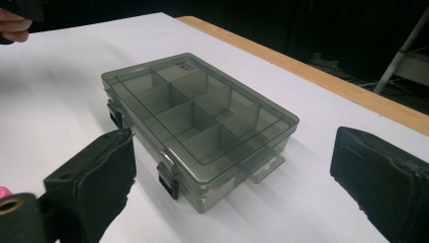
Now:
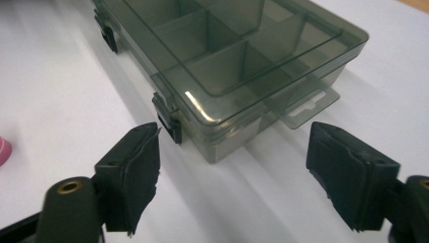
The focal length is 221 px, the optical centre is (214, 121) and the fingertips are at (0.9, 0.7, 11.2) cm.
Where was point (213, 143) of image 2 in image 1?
[202, 196]
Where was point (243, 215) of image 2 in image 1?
out of view
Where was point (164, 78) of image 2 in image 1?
[168, 152]
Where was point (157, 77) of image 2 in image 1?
[163, 152]
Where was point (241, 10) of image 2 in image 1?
[216, 99]
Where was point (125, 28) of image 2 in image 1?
[135, 114]
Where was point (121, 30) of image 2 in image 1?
[130, 114]
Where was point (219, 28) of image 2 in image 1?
[201, 114]
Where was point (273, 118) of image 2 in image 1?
[244, 177]
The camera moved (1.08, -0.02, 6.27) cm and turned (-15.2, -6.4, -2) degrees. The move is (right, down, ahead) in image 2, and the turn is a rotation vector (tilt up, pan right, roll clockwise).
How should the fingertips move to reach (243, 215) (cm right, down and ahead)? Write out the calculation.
In image 1: out of view, so can't triangulate
Depth ≈ 12.6 cm
Right of the camera = (x - centre x) × depth / focal length = (243 - 214) × 12.6 / 221 = 1.7 cm
Down from the camera = (y - centre y) × depth / focal length = (215 - 121) × 12.6 / 221 = 5.4 cm
Offset = (right, down, depth) - fingertips = (1.7, 5.4, 12.6) - (0.9, 0.7, 11.2) = (0.8, 4.7, 1.4) cm
Would the fingertips close on that exact spot? no
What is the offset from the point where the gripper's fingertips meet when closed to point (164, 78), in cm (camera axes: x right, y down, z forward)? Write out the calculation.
In image 1: (168, 152)
Lens distortion: small
With the camera's turn undone = (168, 152) rotated by (15.2, 6.4, 2) degrees = (193, 92)
Shift in x = 193 - 164 = 29 px
Pixels from centre = 193 - 214 = -21 px
Depth = (focal length × move right - pixels from centre × move ahead) / shift = (221 × 1.08 - (-21) × 6.27) / 29 = (238.68 - (-131.67)) / 29 = 370.35 / 29 = 12.8 cm
Right of the camera = (x - centre x) × depth / focal length = (164 - 214) × 12.8 / 221 = -2.9 cm
Down from the camera = (y - centre y) × depth / focal length = (78 - 121) × 12.8 / 221 = -2.5 cm
Offset = (right, down, depth) - fingertips = (-2.9, -2.5, 12.8) - (0.9, 0.7, 11.2) = (-3.8, -3.2, 1.6) cm
Would the fingertips close on that exact spot? no
